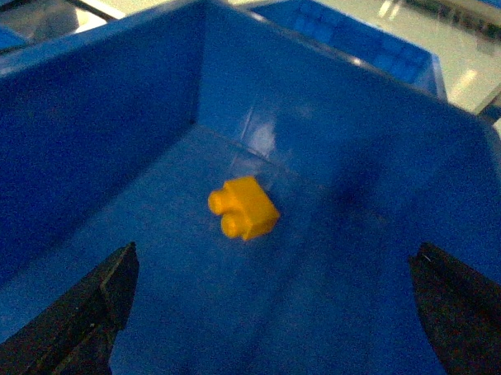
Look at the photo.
<question>Straight-line distance, gripper fingertips to the yellow block?
Options: 132 mm | 248 mm</question>
<answer>248 mm</answer>
